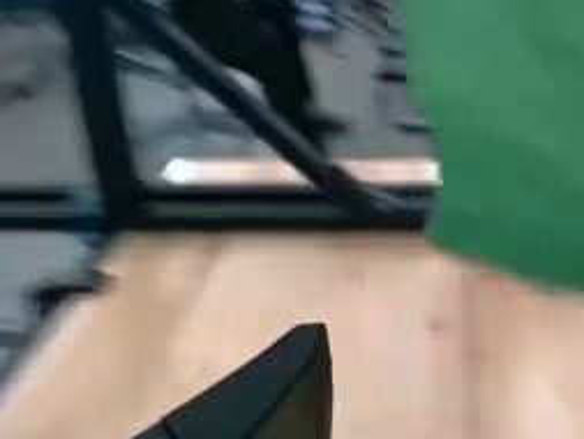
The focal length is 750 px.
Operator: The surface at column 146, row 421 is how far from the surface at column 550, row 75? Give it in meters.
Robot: roughly 0.432 meters
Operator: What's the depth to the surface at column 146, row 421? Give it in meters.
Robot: roughly 0.492 meters
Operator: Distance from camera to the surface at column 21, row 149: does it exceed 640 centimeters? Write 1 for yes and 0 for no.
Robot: 0
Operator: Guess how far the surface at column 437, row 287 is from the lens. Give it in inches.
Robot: roughly 23.8 inches
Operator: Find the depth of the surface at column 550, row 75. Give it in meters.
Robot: roughly 0.106 meters
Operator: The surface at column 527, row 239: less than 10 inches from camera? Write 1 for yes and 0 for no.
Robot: 1
